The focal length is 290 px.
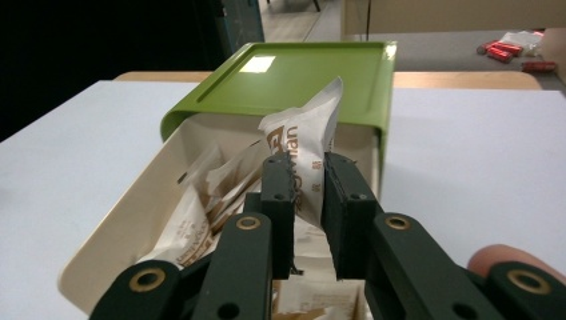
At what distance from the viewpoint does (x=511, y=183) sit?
268mm

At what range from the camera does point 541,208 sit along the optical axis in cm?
24.5

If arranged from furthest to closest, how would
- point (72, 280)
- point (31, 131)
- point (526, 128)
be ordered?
point (31, 131) → point (526, 128) → point (72, 280)

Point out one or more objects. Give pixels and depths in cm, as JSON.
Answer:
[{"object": "half-slid green lid", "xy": [301, 74], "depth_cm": 21.4}, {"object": "cream plastic box", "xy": [126, 220], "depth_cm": 16.0}]

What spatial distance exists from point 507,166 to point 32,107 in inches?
45.10

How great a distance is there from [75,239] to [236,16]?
167.2 cm

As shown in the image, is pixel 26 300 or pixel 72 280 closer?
pixel 72 280

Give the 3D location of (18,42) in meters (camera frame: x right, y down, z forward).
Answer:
(-0.755, -0.337, 0.825)

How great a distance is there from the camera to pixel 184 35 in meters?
1.310

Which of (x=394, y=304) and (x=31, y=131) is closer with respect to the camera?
(x=394, y=304)

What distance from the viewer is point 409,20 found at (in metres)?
1.422

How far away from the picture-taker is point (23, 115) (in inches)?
33.03

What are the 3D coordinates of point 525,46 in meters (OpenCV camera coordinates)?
(1.471, -0.690, 1.745)

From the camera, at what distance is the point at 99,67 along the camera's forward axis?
109.3 cm

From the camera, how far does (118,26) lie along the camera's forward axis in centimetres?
114.6

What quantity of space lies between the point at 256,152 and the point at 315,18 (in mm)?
2946

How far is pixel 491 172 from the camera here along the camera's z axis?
0.281 metres

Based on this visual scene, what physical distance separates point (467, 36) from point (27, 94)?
247.2cm
